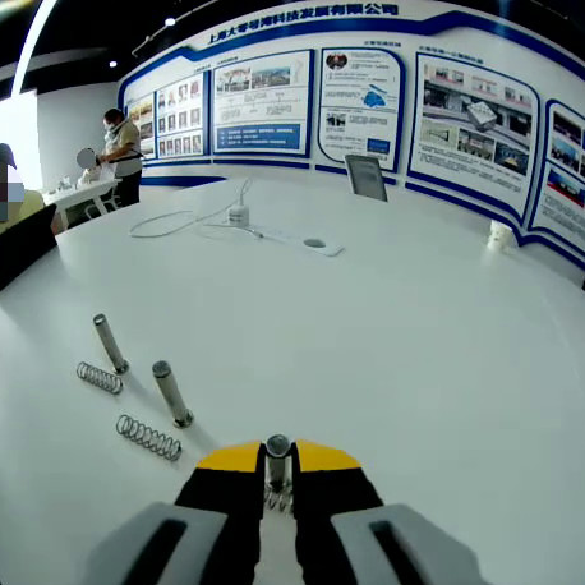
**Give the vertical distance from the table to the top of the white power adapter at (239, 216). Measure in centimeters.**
4.5

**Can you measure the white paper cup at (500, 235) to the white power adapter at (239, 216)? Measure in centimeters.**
69.7

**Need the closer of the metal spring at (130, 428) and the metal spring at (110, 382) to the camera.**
metal spring at (130, 428)

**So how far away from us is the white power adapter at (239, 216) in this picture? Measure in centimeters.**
49.6

